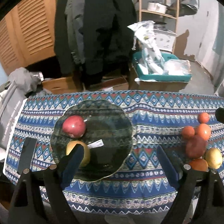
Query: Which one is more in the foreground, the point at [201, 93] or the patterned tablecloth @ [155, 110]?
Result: The patterned tablecloth @ [155, 110], by the look of it.
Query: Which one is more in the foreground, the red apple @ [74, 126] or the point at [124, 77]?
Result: The red apple @ [74, 126], by the look of it.
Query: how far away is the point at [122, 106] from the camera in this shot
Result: It's roughly 37.3 centimeters from the lens.
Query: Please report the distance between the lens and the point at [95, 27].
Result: Roughly 37.8 centimeters.
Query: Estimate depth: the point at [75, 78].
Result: 79.7 centimeters or so.
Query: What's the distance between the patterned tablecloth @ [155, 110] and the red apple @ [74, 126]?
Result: Just about 26.9 centimeters.
